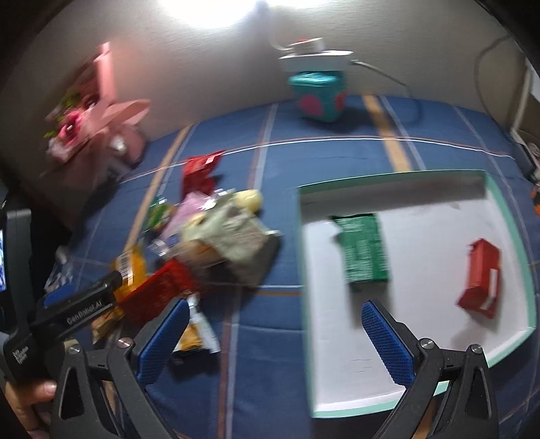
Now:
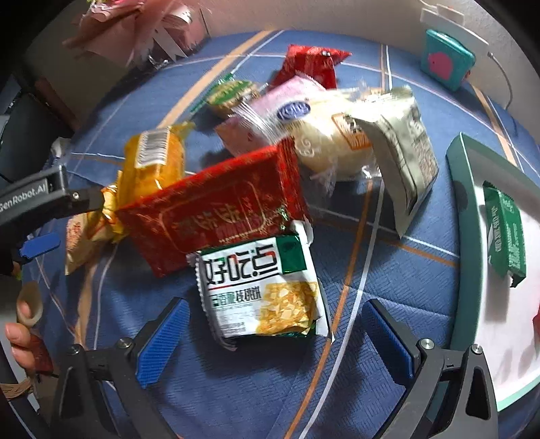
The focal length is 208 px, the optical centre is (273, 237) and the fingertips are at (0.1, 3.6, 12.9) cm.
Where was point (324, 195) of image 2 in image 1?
[205, 276]
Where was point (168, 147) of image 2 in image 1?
[132, 265]
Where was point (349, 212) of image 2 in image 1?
[225, 279]
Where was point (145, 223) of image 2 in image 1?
[132, 308]
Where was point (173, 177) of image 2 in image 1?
[139, 280]
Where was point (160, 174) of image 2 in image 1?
[132, 281]
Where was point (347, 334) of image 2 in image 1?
[234, 349]
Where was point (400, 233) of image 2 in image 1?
[254, 285]
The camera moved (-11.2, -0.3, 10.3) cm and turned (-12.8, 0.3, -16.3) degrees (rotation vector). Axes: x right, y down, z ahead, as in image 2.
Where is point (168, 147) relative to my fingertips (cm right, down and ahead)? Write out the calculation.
Same point in image 1: (132, 265)
Lens distortion: too large to triangulate
Depth by eye ≈ 13.0 cm
Right of the camera ≈ -7.8 cm
Down from the camera ≈ -6.7 cm
From the fingertips = (right, down, depth) - fingertips = (-7.8, -6.7, 13.0) - (0.1, 3.6, 12.9) = (-7.9, -10.3, 0.1) cm
Between the fingers? no
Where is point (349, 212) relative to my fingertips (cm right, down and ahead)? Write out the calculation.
Same point in image 1: (225, 279)
Lens distortion: small
Without the rotation = (225, 279) rotated by (12.8, -0.3, 16.3) degrees = (221, 218)
Shift in x = 221 - 349 = -128 px
Pixels from centre = 221 - 273 = -52 px
Depth = (focal length · move right - pixels from centre · move ahead) / shift = (208 · (-11.2) - (-52) · 10.3) / (-128) = (-2329.6 - (-535.6)) / (-128) = -1794 / (-128) = 14.0 cm
Right of the camera ≈ 5.4 cm
Down from the camera ≈ -1.8 cm
From the fingertips = (right, down, depth) - fingertips = (5.4, -1.8, 14.0) - (0.1, 3.6, 12.9) = (5.3, -5.4, 1.1) cm
Between the fingers? no
